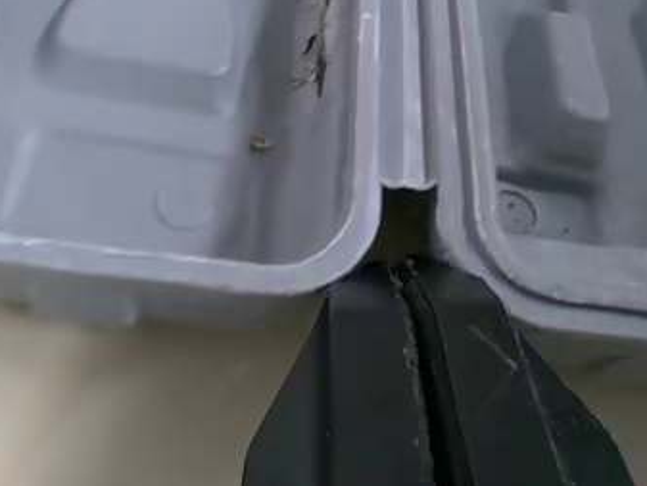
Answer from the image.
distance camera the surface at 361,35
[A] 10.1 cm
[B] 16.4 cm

A

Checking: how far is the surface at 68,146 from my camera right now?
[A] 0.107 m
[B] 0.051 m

A

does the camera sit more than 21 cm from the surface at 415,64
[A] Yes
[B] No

B

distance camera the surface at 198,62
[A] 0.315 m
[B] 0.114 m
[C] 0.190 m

B

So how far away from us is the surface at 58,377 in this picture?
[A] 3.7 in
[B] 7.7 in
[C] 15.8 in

A

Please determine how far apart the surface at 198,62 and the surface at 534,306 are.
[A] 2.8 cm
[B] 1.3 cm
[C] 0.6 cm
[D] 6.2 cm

D

